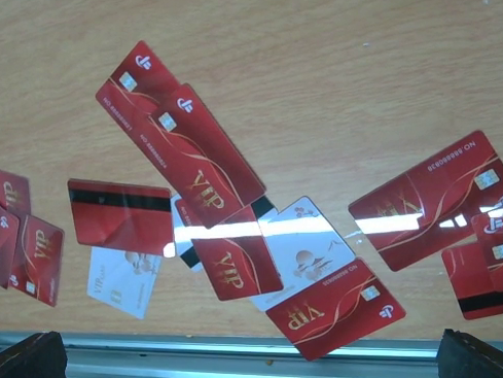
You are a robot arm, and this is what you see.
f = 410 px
Panning which way, right or left, would be a mistake if you want the white card at pixel [121, 275] centred in the shot? -> right
In a mirror-image copy of this photo, is the red VIP credit card at pixel [348, 305] to the right or left of the white card at pixel [121, 275]? -> left
